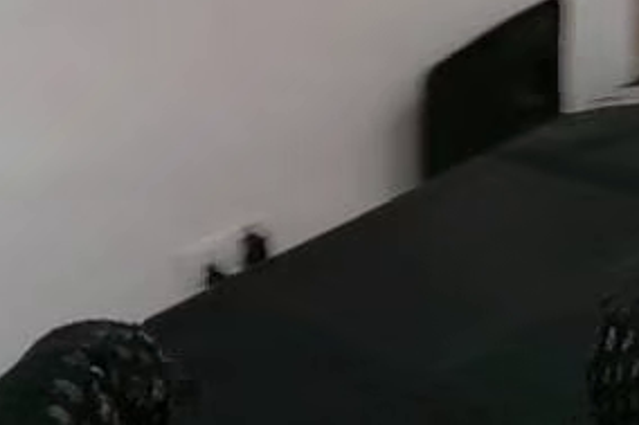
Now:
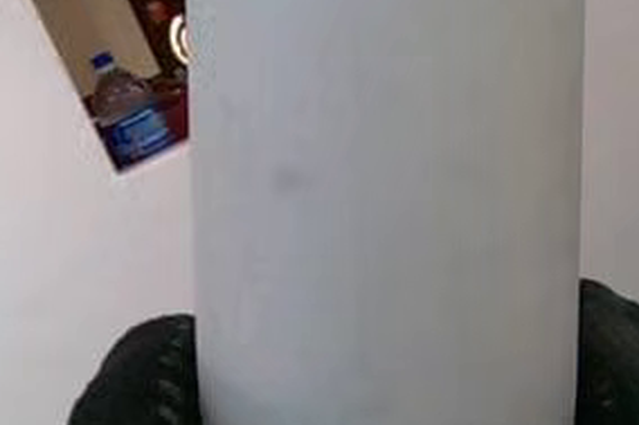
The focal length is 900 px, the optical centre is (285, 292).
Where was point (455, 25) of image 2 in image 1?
out of view
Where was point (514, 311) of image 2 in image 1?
moved
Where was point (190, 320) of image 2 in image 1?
on the gripper
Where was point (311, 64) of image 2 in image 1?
out of view
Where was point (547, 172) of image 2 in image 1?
moved
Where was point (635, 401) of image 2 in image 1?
on the gripper
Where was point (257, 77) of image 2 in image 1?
out of view
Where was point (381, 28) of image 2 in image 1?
out of view
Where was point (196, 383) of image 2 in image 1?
on the gripper
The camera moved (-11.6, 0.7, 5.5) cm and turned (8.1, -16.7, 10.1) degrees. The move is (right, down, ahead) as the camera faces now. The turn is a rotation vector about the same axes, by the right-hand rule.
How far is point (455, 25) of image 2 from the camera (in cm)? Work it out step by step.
Same point in image 1: out of view, so can't triangulate
Depth ≈ 6.4 cm
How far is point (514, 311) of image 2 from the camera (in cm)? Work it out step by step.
Same point in image 1: it moved, so can't triangulate
Depth ≈ 6.9 cm
